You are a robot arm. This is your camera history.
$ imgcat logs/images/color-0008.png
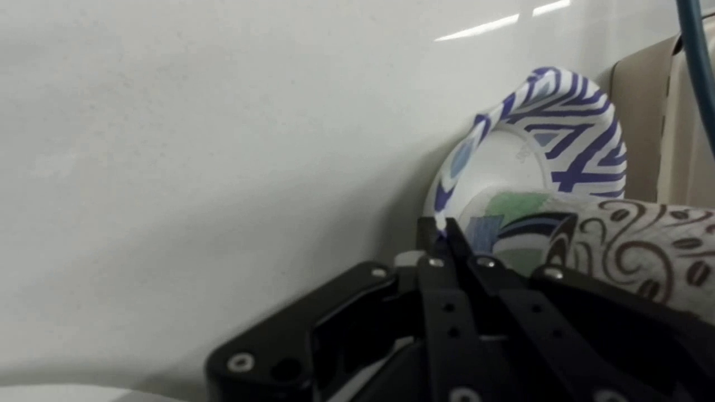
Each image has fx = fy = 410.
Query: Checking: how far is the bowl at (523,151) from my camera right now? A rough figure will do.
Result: 214 mm
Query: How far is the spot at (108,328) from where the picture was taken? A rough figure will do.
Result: 134 mm
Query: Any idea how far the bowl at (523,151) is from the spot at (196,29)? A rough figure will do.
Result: 163 mm
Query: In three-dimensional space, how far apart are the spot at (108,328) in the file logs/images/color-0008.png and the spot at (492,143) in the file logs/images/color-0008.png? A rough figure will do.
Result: 179 mm
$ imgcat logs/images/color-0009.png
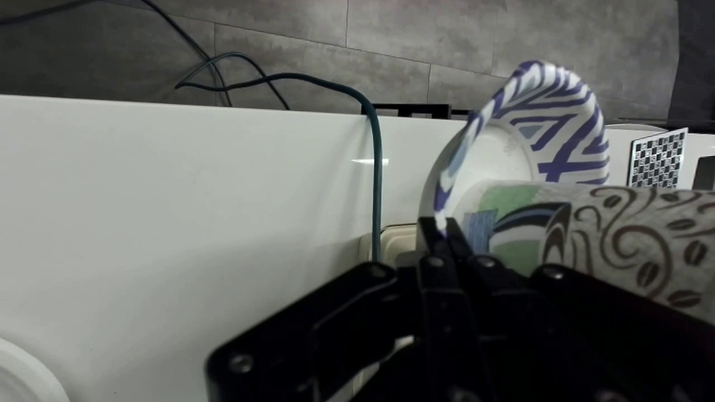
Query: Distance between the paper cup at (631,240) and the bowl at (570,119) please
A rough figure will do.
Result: 86 mm
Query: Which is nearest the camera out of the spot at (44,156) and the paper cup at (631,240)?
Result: The paper cup at (631,240)
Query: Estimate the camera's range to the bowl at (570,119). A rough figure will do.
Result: 199 mm
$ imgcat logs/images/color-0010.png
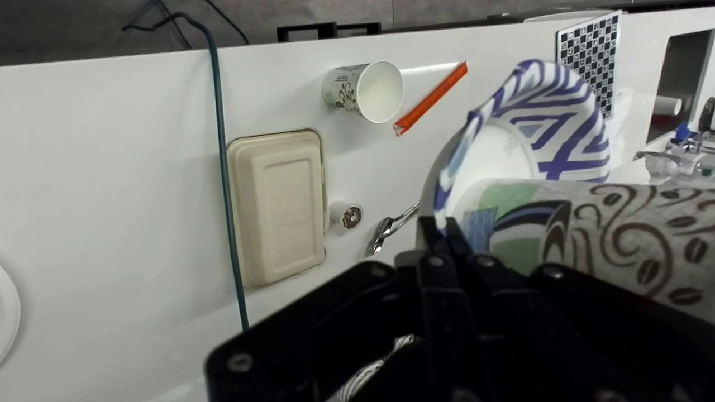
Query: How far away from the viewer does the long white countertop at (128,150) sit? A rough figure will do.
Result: 505 mm
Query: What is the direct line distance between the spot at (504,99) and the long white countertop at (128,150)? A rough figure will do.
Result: 483 mm
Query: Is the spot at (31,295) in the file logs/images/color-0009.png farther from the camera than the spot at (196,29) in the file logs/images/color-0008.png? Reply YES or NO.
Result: YES
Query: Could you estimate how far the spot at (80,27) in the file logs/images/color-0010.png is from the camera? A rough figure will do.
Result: 1089 mm
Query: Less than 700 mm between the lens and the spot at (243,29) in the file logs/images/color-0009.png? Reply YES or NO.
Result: NO
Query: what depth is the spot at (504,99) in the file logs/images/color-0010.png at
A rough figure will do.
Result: 168 mm
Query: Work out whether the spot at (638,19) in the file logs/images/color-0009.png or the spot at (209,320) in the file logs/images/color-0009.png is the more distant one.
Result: The spot at (638,19) in the file logs/images/color-0009.png
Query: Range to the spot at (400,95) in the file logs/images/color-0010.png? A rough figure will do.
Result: 621 mm
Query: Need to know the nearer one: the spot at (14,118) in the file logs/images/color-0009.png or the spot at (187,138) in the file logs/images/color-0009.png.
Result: The spot at (14,118) in the file logs/images/color-0009.png
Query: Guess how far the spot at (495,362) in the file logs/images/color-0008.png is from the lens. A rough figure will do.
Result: 88 mm
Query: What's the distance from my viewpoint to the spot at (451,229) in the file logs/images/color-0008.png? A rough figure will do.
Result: 154 mm
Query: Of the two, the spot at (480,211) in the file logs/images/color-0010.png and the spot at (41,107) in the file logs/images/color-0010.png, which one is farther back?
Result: The spot at (41,107) in the file logs/images/color-0010.png
